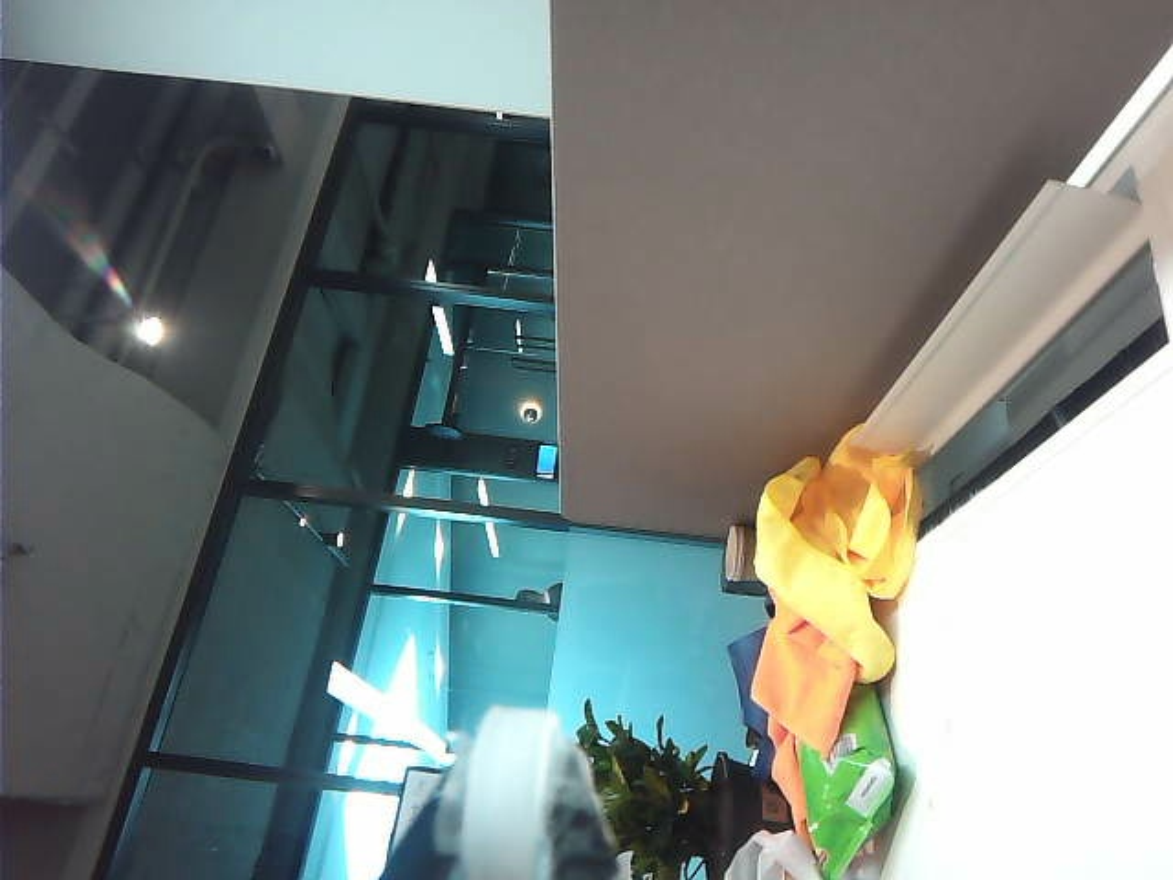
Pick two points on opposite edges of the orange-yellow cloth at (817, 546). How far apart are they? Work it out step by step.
Real size ≈ 14.1 cm
Endpoints: (757, 535), (911, 565)
Apparent size = √((911 − 757)² + (565 − 535)²) = 157 px
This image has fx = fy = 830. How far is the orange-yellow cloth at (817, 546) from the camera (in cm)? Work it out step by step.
Depth = focal length × real size ÷ apparent size = 830 × 14.1 ÷ 157 = 74.5 cm
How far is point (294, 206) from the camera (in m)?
3.651
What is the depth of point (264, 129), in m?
3.459
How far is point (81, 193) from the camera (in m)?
2.691
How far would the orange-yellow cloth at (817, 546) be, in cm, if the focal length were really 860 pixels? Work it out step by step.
Depth = focal length × real size ÷ apparent size = 860 × 14.1 ÷ 157 = 77.2 cm
